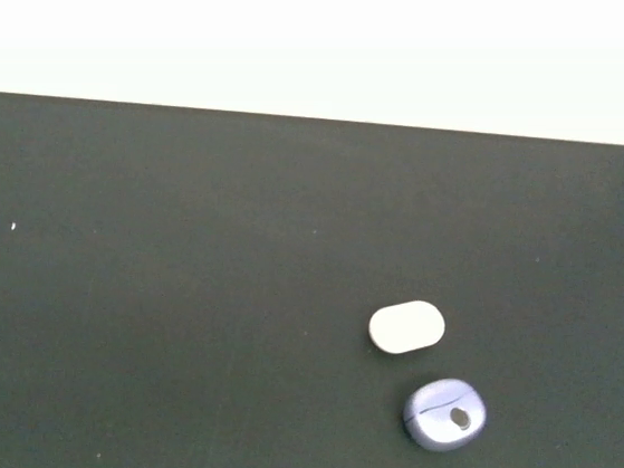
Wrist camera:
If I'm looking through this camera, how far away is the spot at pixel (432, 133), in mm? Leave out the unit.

655

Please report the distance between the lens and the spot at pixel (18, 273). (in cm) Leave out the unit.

37.3

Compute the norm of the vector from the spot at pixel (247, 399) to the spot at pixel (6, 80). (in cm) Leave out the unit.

44.6

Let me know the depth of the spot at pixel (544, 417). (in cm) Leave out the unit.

39.9

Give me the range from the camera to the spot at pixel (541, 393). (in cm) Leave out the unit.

41.4

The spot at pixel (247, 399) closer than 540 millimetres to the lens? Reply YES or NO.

YES

